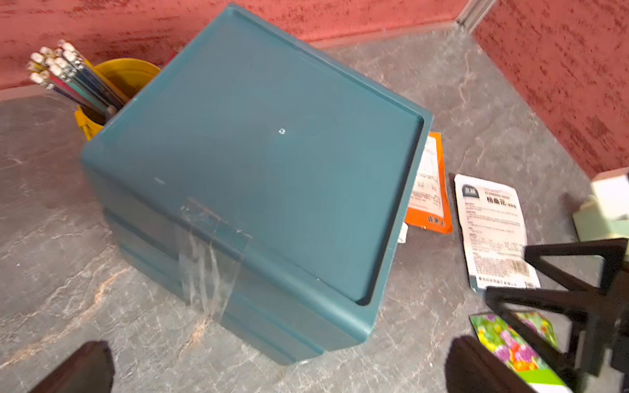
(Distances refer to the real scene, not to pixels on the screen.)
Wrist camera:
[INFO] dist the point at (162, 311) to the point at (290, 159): 248 mm
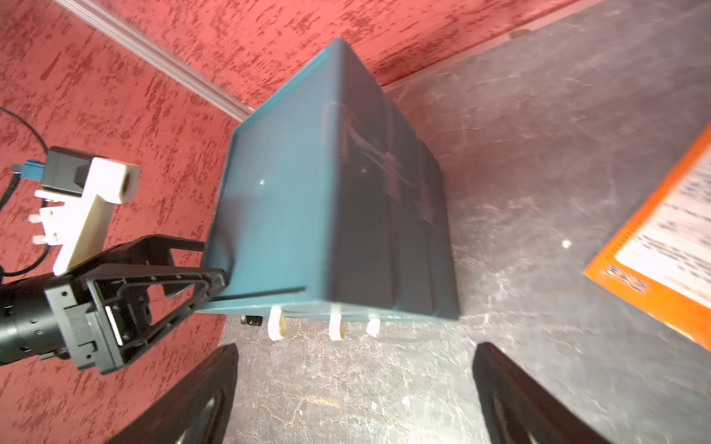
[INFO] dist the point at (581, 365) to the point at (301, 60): 623 mm
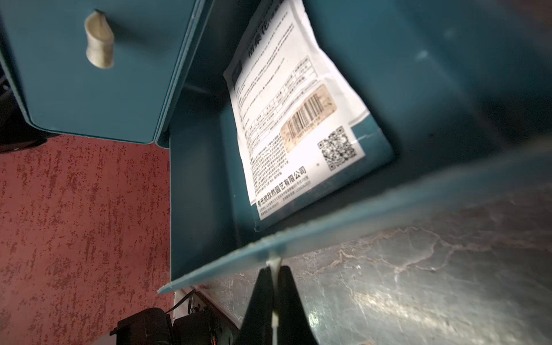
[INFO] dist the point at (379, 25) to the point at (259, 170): 104 mm
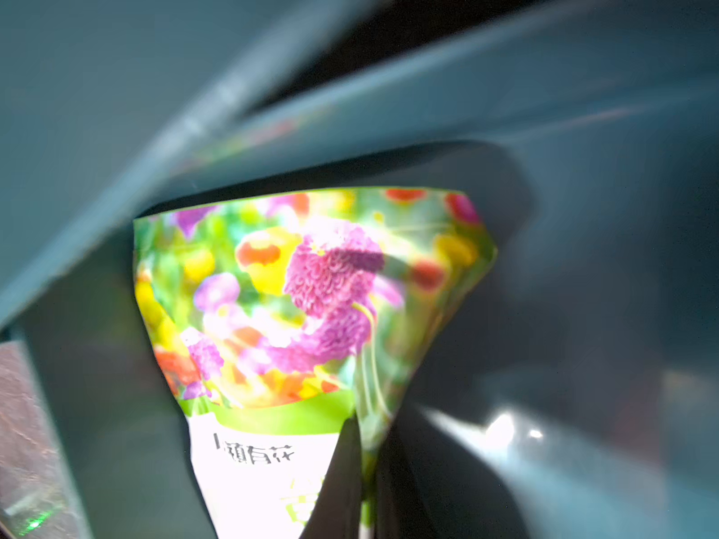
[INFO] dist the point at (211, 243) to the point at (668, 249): 125 mm
